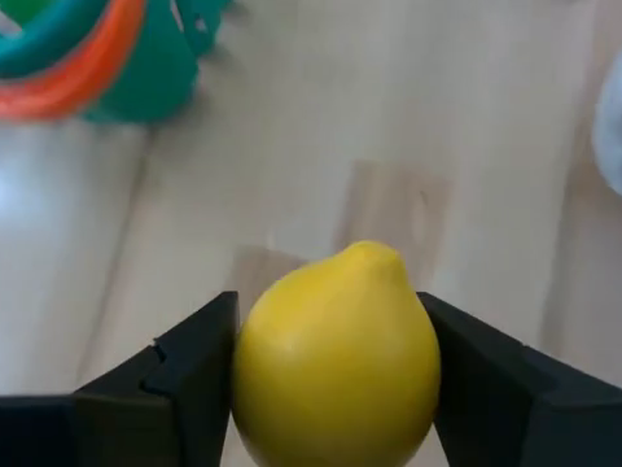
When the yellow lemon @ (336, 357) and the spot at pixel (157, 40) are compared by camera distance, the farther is the spot at pixel (157, 40).
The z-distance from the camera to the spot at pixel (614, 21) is 7.8 inches.
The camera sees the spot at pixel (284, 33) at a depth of 8.4 inches.
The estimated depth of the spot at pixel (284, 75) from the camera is 8.2 inches.
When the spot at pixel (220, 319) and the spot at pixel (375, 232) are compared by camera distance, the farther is the spot at pixel (375, 232).
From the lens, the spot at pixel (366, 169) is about 7.7 inches away.
